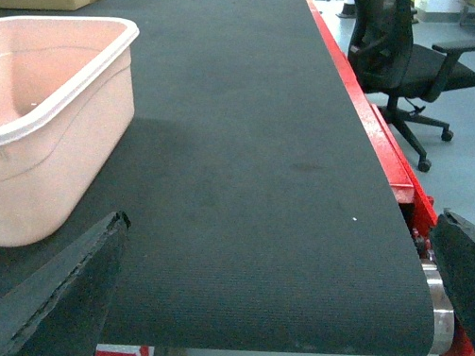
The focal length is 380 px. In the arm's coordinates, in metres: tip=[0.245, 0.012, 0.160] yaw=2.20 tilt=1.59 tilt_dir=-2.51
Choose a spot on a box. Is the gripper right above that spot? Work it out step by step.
Box: at (28, 139)
Where the gripper would land: below the image
Offset right in the image ≈ -0.182 m
Offset up in the image ≈ 0.182 m
Image right, in the arm's axes = (cos(yaw), sin(yaw)) = (cos(2.20), sin(2.20)) = (-0.589, 0.808)
Image up, in the arm's axes = (-sin(yaw), cos(yaw)) = (-0.808, -0.589)
Move = offset right * image right + offset up * image up = -0.182 * (-0.589, 0.808) + 0.182 * (-0.808, -0.589) = (-0.040, -0.254) m
New position = tip + move = (0.245, 0.012) + (-0.040, -0.254) = (0.205, -0.242) m
Length of the move = sqrt((-0.040)^2 + (-0.254)^2) = 0.257 m
Lined up (within 0.02 m)? 0.257 >= 0.02, so no
